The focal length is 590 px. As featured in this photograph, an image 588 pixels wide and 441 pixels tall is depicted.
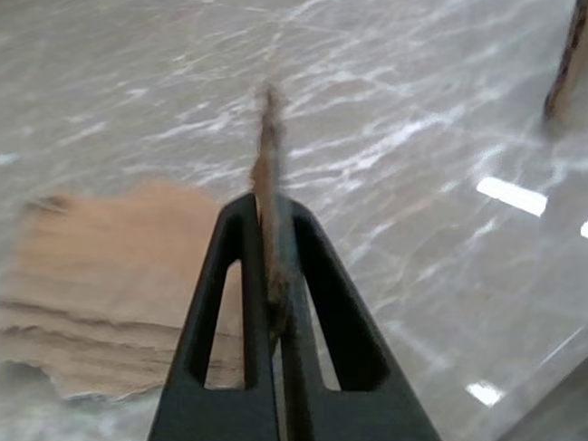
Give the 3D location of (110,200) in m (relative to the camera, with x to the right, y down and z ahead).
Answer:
(-0.065, -0.007, 0.200)

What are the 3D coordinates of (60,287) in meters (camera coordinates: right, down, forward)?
(-0.069, 0.020, 0.164)

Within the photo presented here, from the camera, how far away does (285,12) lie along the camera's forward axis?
321mm

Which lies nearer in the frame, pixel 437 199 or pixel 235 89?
pixel 437 199

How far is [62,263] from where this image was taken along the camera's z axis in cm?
17.2

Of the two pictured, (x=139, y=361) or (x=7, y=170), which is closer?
(x=139, y=361)

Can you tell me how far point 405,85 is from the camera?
23.0 cm

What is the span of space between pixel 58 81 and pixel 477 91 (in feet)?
0.695

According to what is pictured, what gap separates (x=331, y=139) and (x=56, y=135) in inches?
5.03

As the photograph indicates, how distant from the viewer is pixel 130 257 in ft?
0.561

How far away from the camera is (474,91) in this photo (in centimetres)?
21.8

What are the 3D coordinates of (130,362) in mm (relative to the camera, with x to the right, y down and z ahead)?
(-42, 36, 144)

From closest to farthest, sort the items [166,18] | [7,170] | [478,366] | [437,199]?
[478,366]
[437,199]
[7,170]
[166,18]

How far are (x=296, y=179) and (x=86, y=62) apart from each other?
0.620 feet

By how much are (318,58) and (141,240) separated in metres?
0.130

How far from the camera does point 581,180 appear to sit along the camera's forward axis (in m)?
0.170

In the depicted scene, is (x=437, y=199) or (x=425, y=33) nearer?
(x=437, y=199)

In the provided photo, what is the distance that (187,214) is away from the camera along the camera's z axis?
186 millimetres

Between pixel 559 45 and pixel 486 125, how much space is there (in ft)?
0.194

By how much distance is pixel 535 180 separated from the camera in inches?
6.81

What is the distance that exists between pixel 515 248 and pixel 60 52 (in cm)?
29.3

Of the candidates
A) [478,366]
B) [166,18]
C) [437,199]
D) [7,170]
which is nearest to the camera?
[478,366]

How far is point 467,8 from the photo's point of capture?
27.7cm
